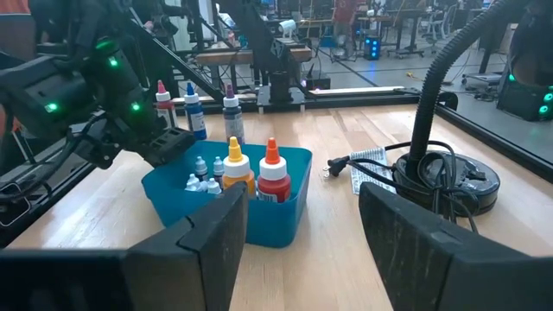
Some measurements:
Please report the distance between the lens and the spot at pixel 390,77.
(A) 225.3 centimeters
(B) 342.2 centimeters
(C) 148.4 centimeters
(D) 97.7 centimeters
(B)

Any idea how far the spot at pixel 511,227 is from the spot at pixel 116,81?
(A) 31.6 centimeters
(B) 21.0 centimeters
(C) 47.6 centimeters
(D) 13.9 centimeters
(C)

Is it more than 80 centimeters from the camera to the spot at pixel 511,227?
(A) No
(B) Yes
(A)

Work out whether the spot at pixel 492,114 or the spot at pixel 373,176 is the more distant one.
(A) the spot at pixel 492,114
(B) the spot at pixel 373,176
(A)

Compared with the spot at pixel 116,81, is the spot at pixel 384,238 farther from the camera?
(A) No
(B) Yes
(A)

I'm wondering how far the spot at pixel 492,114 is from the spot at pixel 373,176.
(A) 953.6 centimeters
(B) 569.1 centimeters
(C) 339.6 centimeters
(C)

